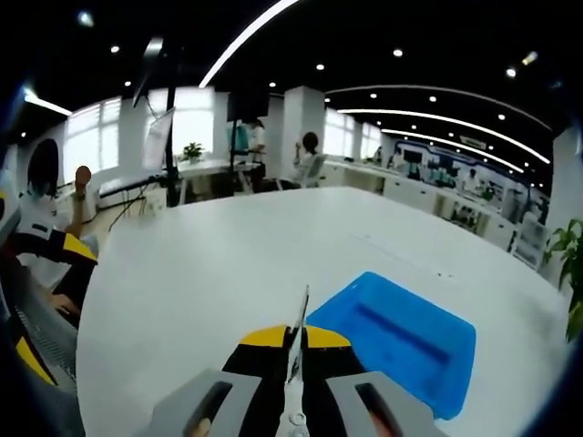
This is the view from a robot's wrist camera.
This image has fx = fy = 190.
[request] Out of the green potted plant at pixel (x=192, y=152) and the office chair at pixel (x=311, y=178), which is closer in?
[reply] office chair
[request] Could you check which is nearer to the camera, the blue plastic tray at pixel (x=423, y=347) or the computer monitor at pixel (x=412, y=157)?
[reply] blue plastic tray
